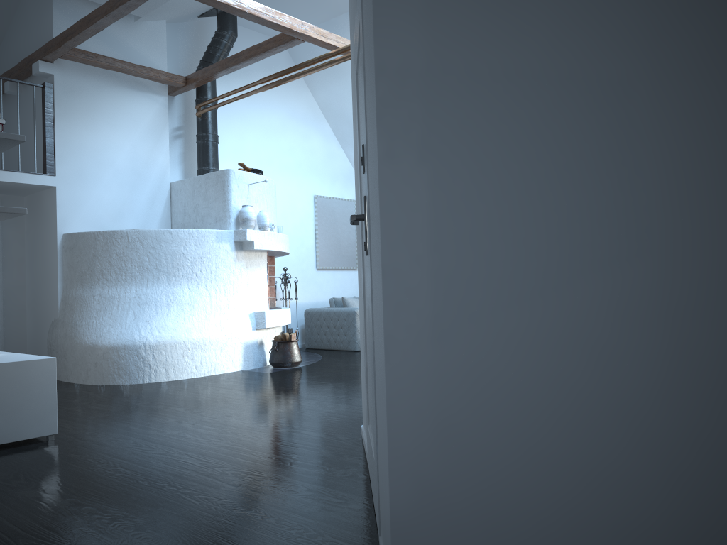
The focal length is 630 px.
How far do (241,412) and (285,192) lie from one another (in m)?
5.59

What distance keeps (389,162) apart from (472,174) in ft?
0.81

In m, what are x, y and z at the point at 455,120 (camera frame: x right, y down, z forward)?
(0.21, -0.35, 1.44)

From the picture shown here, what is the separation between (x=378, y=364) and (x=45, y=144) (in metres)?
6.35

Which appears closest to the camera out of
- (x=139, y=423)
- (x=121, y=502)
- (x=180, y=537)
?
(x=180, y=537)

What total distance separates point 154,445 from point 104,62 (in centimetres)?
512

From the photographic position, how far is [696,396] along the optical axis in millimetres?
1104

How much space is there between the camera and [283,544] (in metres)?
2.15

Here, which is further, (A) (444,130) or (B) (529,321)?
(A) (444,130)

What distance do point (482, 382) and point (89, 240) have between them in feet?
20.7

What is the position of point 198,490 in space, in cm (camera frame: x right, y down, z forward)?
(-73, 96, 278)

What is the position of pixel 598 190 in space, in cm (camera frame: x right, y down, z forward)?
(45, -16, 122)

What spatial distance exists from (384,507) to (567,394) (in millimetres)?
788

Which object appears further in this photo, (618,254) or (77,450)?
(77,450)

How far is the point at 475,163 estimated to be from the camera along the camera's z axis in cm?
140

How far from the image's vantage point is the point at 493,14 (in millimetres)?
1371

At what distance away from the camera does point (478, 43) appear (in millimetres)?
1396

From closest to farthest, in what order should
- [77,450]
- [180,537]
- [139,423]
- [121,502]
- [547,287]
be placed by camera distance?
[547,287], [180,537], [121,502], [77,450], [139,423]

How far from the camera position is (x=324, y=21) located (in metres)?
9.11

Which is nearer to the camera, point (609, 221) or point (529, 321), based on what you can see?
point (609, 221)

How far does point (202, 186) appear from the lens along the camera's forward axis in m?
7.54

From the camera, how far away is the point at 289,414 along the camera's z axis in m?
4.46

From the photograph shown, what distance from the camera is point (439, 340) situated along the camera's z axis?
1466 millimetres
